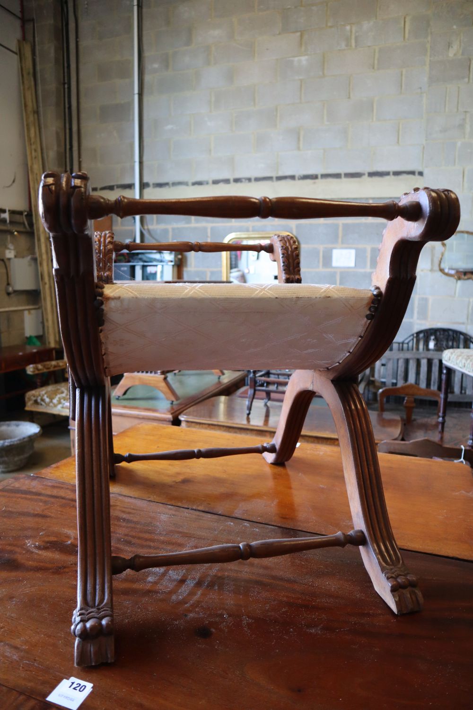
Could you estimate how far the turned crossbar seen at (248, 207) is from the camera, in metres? Roughly 0.852 metres.
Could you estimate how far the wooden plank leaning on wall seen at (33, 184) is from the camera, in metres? Roughly 4.792 metres.
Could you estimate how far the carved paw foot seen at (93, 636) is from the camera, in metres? Roughly 0.820 metres.
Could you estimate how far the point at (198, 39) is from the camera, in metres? Roughly 4.489 metres.
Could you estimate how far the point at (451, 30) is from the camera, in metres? Roughly 3.804 metres.
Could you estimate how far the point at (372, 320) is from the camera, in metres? Roughly 0.947 metres.
